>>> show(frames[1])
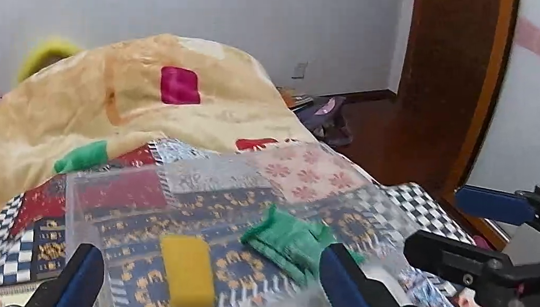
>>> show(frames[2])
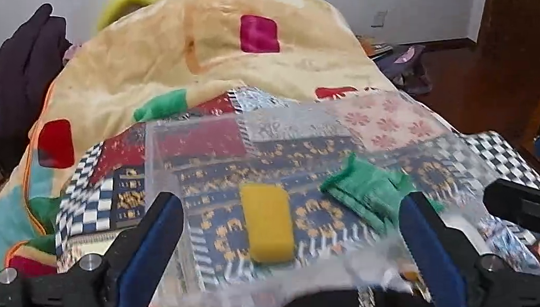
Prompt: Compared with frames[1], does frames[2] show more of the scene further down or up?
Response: down

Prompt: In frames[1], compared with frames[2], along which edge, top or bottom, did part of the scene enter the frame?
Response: top

